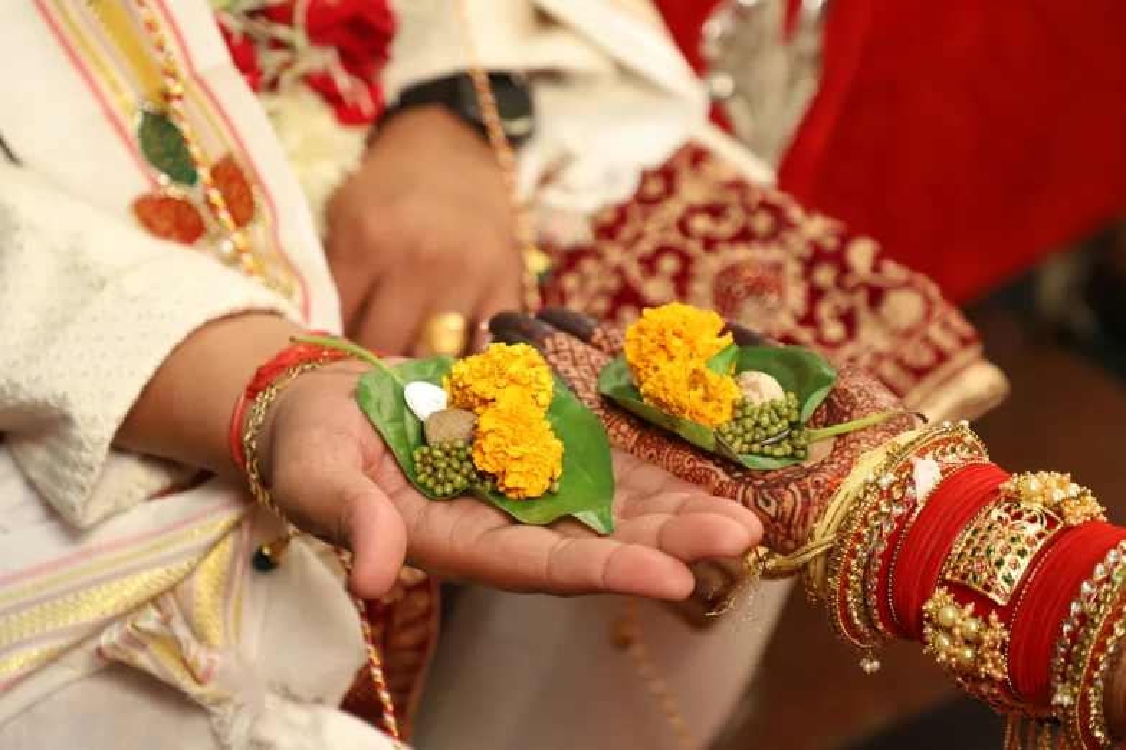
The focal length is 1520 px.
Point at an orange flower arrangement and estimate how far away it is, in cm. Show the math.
Pixel: (672, 338)
Opposite edges: (626, 354), (722, 322)
Span in the image = sqrt((722 - 626)^2 + (354 - 322)^2) = 101 px
True span ≈ 3.4 cm
Distance = focal length * true span / span in the image = 1520 * 3.4 / 101 = 51.2 cm
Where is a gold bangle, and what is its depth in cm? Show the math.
Pixel: (883, 526)
Opposite edges: (837, 635), (944, 423)
Span in the image = sqrt((944 - 837)^2 + (635 - 423)^2) = 237 px
True span ≈ 7.4 cm
Distance = focal length * true span / span in the image = 1520 * 7.4 / 237 = 47.5 cm
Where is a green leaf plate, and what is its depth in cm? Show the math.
Pixel: (561, 417)
Opposite edges: (357, 388), (613, 492)
Span in the image = sqrt((613 - 357)^2 + (492 - 388)^2) = 276 px
True span ≈ 9.0 cm
Distance = focal length * true span / span in the image = 1520 * 9.0 / 276 = 49.6 cm
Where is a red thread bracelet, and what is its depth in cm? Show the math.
Pixel: (269, 377)
Opposite edges: (229, 440), (321, 332)
Span in the image = sqrt((321 - 229)^2 + (440 - 332)^2) = 142 px
True span ≈ 4.8 cm
Distance = focal length * true span / span in the image = 1520 * 4.8 / 142 = 51.4 cm
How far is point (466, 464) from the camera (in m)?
0.486
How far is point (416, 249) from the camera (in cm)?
63.1
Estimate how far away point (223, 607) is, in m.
0.542
